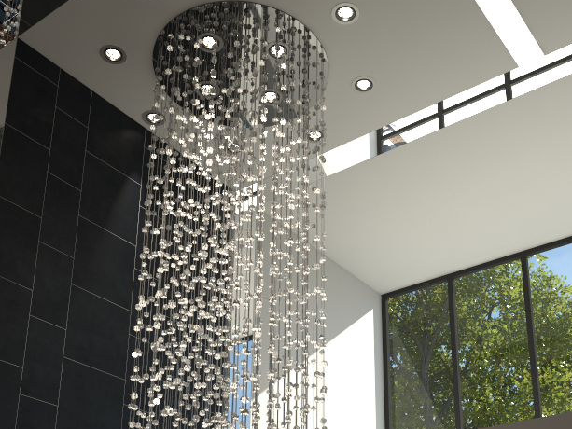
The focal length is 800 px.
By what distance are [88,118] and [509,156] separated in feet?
11.6

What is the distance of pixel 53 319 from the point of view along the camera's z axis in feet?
18.3

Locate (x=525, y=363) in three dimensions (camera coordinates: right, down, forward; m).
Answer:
(2.45, 1.48, 8.01)

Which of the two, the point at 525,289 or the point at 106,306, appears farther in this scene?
the point at 525,289

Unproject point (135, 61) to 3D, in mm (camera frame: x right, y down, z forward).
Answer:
(-1097, -1082, 6443)

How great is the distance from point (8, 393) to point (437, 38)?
3.84m

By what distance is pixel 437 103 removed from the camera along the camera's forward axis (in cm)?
673

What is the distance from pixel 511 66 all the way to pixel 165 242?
116 inches

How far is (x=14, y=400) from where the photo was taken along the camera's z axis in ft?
16.7

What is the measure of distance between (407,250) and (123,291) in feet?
11.6

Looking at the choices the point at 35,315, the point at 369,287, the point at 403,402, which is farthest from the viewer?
the point at 369,287

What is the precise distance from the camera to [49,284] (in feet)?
18.6

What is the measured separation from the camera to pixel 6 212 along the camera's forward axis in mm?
5611

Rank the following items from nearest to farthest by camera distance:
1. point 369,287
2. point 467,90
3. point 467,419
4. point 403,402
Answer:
point 467,90
point 467,419
point 403,402
point 369,287

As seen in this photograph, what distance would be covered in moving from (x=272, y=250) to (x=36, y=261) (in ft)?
5.69

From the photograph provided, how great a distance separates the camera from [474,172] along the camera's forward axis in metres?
7.47

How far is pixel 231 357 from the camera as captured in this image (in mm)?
6958

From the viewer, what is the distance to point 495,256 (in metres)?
8.74

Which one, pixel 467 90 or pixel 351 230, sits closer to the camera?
pixel 467 90

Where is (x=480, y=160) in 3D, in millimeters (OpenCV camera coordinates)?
(1713, -458, 7332)

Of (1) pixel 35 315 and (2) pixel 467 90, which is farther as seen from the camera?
(2) pixel 467 90

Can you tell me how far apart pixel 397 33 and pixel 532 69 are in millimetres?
1104

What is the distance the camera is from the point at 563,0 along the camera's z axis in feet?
19.1
